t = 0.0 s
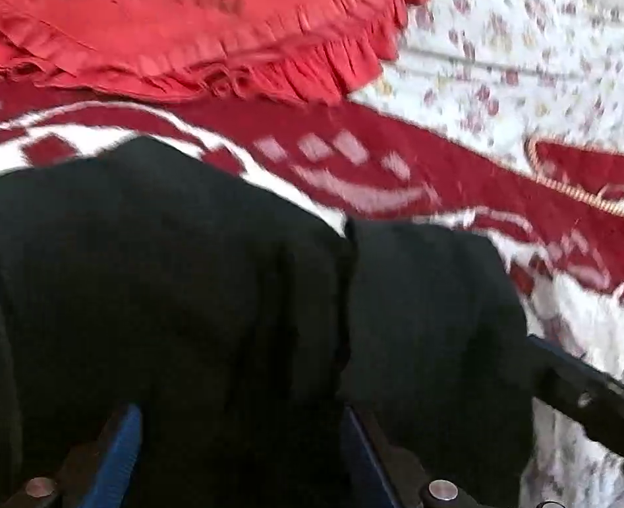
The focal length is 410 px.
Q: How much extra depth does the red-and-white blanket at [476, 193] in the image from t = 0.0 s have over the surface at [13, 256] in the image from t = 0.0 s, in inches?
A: The additional distance from the camera to the red-and-white blanket at [476, 193] in the image from t = 0.0 s, beyond the surface at [13, 256] in the image from t = 0.0 s, is 7.8 inches.
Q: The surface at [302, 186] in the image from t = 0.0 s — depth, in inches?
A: The distance from the camera to the surface at [302, 186] in the image from t = 0.0 s comes out to 8.5 inches.
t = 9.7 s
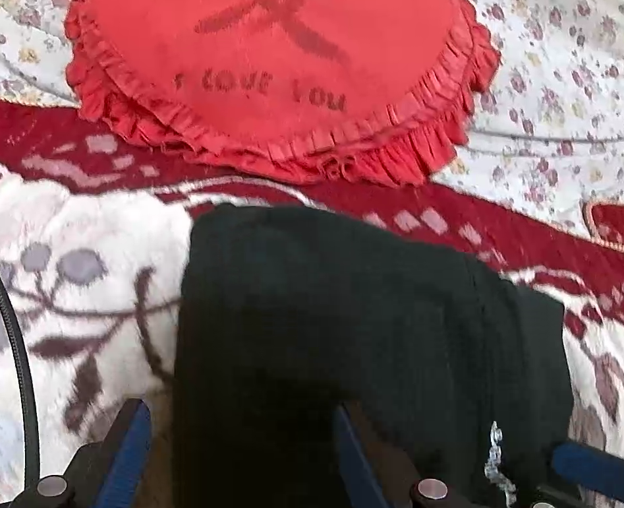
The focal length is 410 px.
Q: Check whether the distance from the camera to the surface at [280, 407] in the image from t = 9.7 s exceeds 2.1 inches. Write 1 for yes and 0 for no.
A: 1
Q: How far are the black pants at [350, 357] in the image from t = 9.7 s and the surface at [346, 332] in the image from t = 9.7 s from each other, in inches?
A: Measured in 3D, the distance from the black pants at [350, 357] in the image from t = 9.7 s to the surface at [346, 332] in the image from t = 9.7 s is 0.4 inches.
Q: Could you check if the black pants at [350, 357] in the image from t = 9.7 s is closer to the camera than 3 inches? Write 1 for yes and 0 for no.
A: 0
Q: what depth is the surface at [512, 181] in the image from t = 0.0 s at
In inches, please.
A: From the lens, the surface at [512, 181] in the image from t = 0.0 s is about 14.0 inches away.
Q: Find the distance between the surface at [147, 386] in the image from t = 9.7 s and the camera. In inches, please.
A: The range from the camera to the surface at [147, 386] in the image from t = 9.7 s is 6.5 inches.
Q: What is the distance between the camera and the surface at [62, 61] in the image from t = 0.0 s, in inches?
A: Seen from the camera, the surface at [62, 61] in the image from t = 0.0 s lies at a depth of 7.5 inches.
